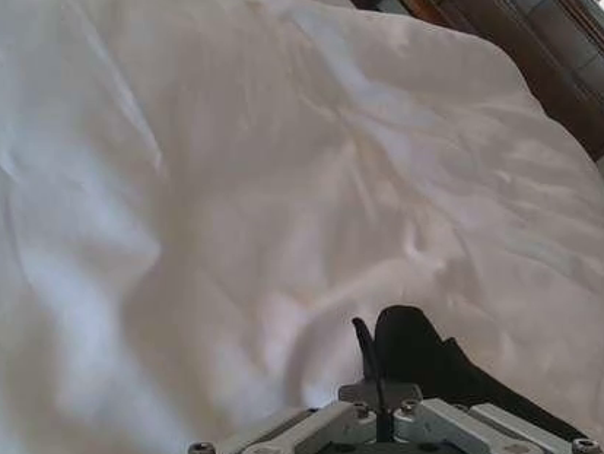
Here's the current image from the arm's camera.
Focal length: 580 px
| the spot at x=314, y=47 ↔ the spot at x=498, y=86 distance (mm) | 695 |
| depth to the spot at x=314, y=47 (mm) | 521 |
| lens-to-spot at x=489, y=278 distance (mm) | 485 |
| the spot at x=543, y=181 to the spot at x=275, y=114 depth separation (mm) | 490 |
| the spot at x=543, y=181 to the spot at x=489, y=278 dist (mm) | 438 |
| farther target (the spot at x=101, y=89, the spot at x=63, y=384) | spot at x=101, y=89 |
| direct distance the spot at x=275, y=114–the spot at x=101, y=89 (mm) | 135 |
